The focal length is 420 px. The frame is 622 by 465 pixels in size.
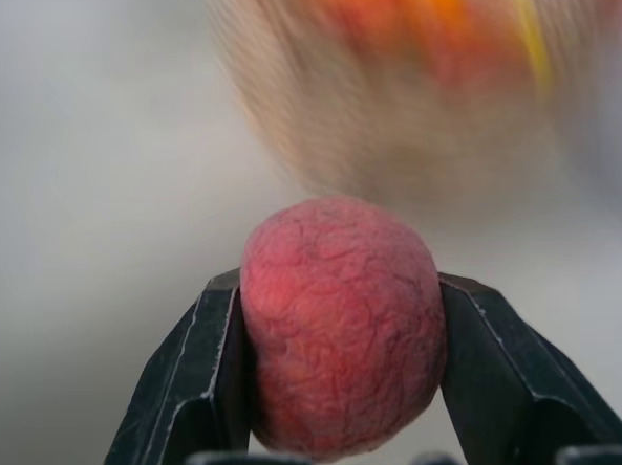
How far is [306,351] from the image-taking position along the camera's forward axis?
0.226 feet

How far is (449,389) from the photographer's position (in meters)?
0.08

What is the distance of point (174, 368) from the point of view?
0.205 ft

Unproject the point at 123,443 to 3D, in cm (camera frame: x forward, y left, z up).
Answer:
(5.6, 2.6, -2.9)

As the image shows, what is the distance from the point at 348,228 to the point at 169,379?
0.04m

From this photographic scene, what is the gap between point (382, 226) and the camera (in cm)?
8.2

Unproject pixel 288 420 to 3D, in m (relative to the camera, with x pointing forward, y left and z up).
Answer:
(0.071, 0.004, -0.033)

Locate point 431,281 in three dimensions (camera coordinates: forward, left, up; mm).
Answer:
(82, -24, -10)

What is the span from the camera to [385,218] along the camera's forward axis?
0.280ft

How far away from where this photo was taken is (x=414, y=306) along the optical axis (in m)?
0.07

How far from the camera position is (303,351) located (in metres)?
0.07

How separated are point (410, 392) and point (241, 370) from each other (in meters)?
0.03

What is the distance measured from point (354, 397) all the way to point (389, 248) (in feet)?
0.09

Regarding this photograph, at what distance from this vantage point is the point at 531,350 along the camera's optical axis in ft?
0.21

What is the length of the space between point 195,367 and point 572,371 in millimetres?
57

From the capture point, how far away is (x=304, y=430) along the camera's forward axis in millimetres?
71
